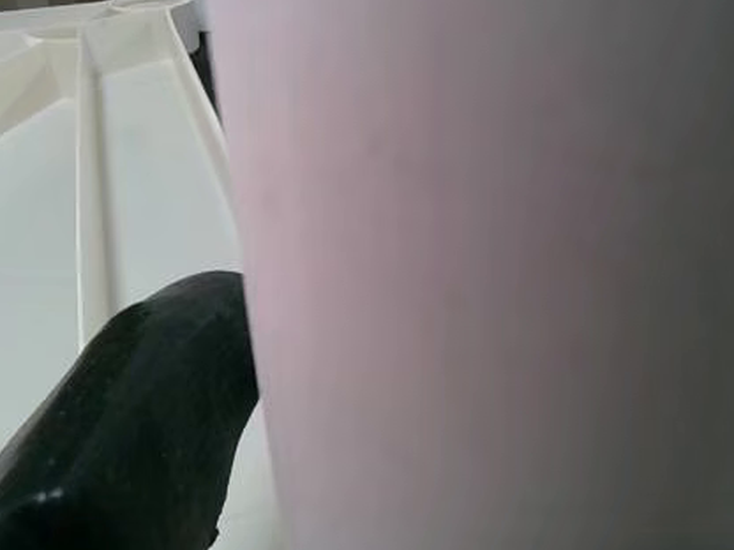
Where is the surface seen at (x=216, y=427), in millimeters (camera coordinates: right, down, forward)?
(-15, 15, 72)

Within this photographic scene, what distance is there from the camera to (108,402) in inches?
2.55

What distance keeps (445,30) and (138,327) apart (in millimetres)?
46

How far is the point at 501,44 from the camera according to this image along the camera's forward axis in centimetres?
4.3

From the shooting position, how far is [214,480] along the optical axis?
71 millimetres

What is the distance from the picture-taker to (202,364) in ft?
0.236

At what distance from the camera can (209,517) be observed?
7.0cm

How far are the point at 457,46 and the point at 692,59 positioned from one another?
14 mm

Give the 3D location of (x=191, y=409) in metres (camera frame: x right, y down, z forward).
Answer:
(-0.016, 0.013, 0.070)

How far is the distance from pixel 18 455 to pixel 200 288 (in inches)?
0.98

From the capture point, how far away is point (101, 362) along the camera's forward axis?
7.0cm

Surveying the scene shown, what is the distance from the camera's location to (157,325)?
0.073 m

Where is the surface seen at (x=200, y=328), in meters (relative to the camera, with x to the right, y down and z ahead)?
(-0.017, 0.005, 0.074)

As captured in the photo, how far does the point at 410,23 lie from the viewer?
0.044 meters

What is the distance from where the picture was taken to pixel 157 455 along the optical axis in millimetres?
65
